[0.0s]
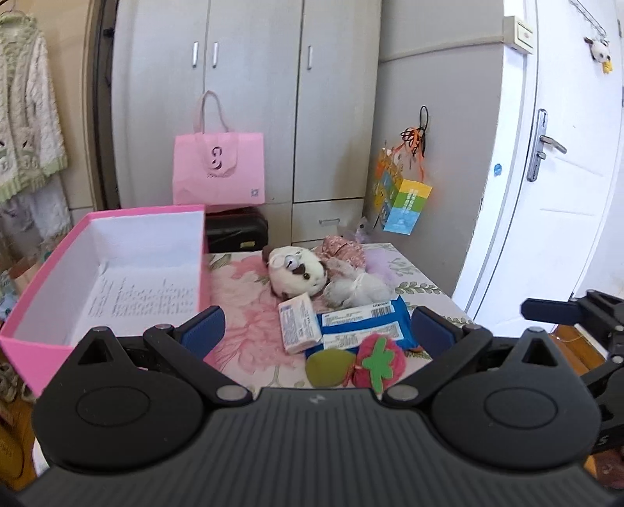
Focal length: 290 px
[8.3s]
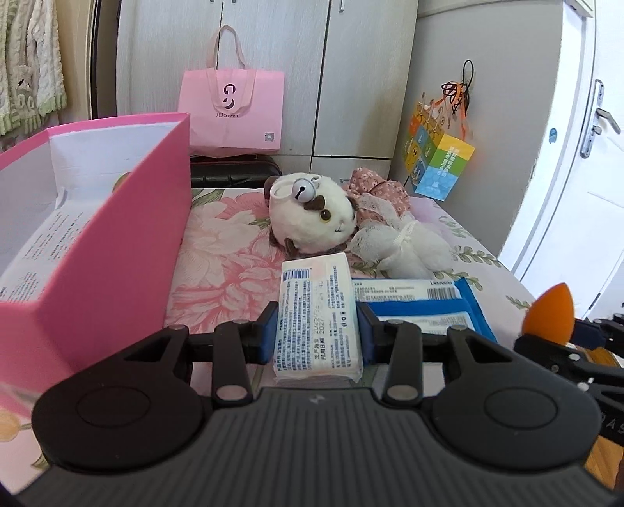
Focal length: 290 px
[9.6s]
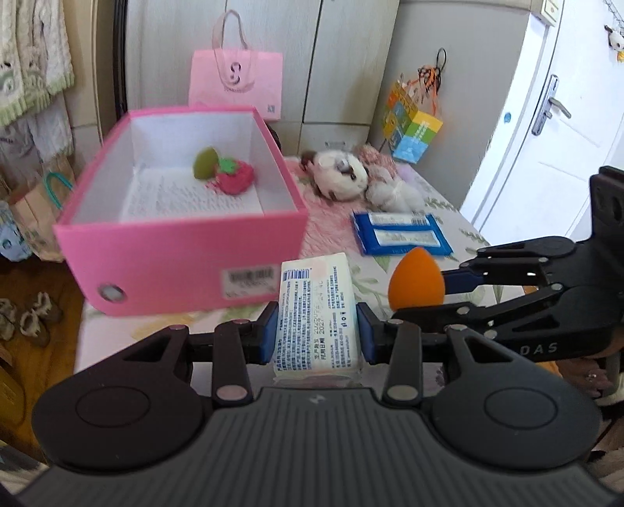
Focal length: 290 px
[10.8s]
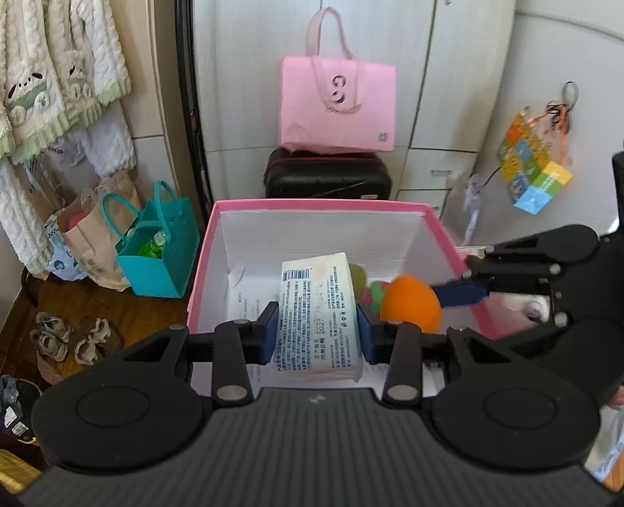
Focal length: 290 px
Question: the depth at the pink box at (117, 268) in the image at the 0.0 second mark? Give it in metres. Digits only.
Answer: 0.405

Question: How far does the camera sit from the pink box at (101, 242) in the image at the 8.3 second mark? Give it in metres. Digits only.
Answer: 0.092

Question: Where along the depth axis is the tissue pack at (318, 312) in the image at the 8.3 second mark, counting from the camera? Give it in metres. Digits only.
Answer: 0.138

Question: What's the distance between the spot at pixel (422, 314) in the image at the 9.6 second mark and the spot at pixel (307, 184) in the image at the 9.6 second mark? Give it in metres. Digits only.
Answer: 0.343

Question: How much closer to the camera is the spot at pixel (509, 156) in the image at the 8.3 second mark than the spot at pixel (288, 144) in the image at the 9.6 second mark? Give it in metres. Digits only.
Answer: 0.633

